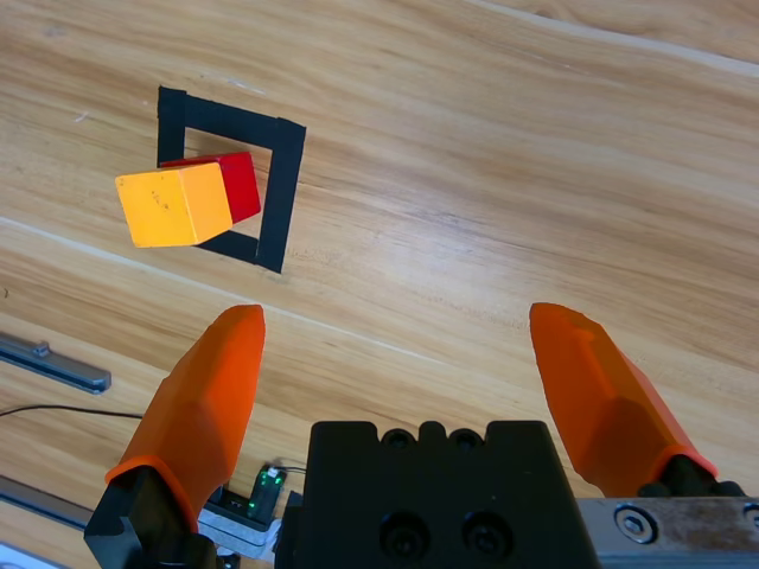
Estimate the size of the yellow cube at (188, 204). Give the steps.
Real size ≈ 5.3 cm
Edge pixels: (126, 215), (227, 198)
Size in the image = √((227 − 126)² + (215 − 198)²) = 102 px
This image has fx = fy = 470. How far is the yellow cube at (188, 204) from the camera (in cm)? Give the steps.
Depth = focal length × real size / size in the image = 470 × 5.3 / 102 = 24.4 cm
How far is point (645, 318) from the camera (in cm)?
28.9
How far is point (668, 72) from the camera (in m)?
0.239
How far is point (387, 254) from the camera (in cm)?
30.9
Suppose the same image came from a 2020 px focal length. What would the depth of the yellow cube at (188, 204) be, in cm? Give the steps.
Depth = focal length × real size / size in the image = 2020 × 5.3 / 102 = 105.0 cm
